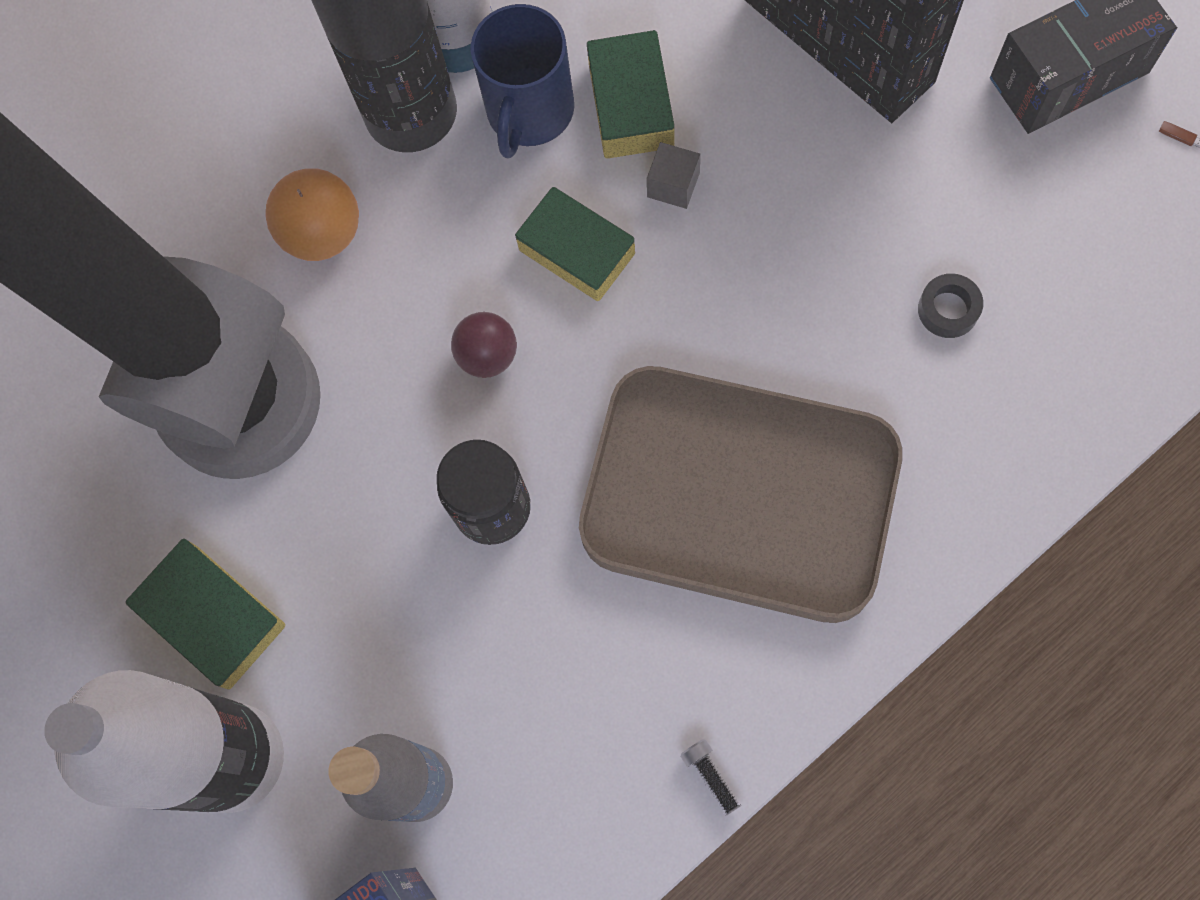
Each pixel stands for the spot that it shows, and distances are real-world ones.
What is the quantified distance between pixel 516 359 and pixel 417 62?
0.865 ft

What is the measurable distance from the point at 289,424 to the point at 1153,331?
74.6 cm

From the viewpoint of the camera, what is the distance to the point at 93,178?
4.169 ft

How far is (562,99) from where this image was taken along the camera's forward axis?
121.1cm

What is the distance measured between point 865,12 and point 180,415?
647 mm

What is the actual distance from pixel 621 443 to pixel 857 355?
220 mm

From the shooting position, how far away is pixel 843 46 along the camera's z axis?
1208 mm

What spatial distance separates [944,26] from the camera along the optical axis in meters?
1.14

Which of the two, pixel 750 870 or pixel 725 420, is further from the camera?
pixel 750 870

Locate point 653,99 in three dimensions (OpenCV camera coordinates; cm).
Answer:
(4.8, -31.3, 121.7)

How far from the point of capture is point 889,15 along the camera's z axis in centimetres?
111.6

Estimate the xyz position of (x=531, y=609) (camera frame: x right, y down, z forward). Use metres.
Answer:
(-0.057, 0.133, 1.138)

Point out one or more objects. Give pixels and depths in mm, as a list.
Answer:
- box (1078, 56): 1169 mm
- sponge (205, 614): 1119 mm

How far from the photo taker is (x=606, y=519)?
45.36 inches

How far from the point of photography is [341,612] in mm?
1145

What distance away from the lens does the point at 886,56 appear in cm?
116.5

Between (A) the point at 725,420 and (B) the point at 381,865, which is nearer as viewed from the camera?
(B) the point at 381,865

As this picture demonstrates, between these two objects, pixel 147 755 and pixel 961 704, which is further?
pixel 961 704
